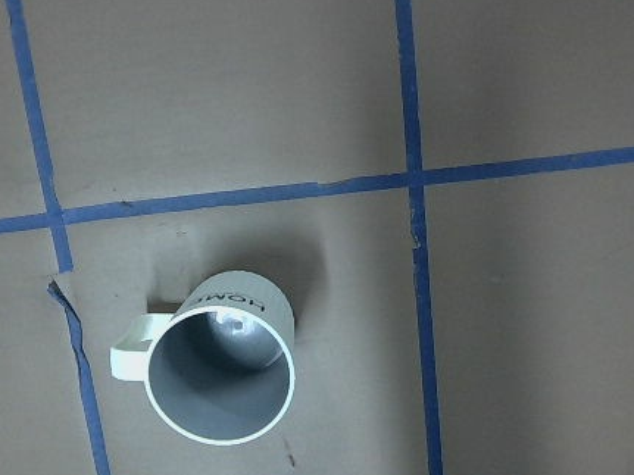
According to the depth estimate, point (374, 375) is 19 in from the camera.
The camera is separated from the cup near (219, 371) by 18 in.
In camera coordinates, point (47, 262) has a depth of 18 in.
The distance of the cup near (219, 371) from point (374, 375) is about 4 in.
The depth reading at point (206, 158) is 18 in.
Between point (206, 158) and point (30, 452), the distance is 10 in.
